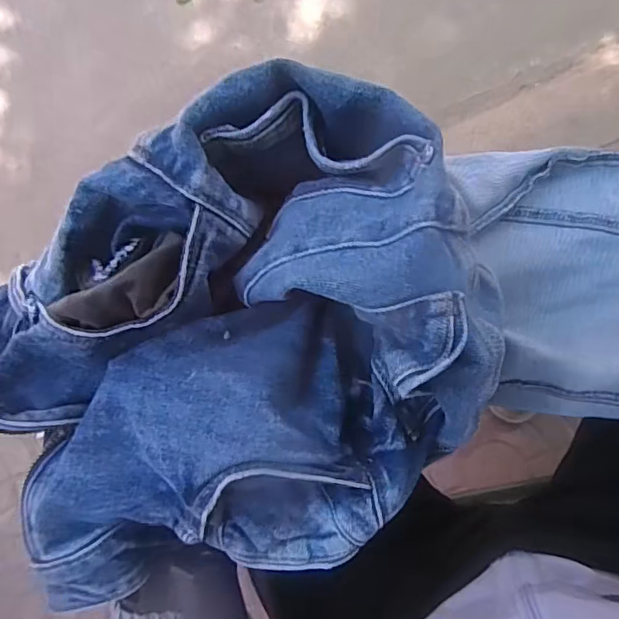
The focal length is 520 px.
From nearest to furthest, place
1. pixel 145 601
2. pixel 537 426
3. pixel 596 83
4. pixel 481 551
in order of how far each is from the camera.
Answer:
pixel 145 601, pixel 481 551, pixel 537 426, pixel 596 83

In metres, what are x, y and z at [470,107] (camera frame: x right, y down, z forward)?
(0.323, -0.400, 1.024)

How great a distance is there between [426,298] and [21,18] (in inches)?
54.05

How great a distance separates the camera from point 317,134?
0.895 ft

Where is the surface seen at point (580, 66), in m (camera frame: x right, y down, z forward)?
(0.537, -0.478, 0.996)

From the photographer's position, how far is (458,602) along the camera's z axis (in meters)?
0.40

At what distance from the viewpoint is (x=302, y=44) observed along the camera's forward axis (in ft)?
3.70

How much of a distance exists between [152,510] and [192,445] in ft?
0.16

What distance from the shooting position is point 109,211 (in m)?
0.28

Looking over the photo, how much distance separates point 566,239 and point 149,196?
26.8cm

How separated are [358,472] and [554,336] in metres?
0.18

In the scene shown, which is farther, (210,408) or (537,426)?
(537,426)

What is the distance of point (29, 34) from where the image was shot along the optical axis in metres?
1.26

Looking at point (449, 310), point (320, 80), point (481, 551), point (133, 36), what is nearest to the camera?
point (449, 310)

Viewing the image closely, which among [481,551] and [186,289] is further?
[481,551]

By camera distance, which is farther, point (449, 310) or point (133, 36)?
point (133, 36)

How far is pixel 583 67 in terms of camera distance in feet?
3.25

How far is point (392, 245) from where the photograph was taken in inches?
9.60

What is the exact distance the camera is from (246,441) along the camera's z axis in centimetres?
25.3

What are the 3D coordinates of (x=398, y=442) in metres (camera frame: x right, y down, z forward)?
(0.048, 0.071, 0.274)

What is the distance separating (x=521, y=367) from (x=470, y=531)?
26.4cm

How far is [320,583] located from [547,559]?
190 mm

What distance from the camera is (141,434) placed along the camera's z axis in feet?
0.91
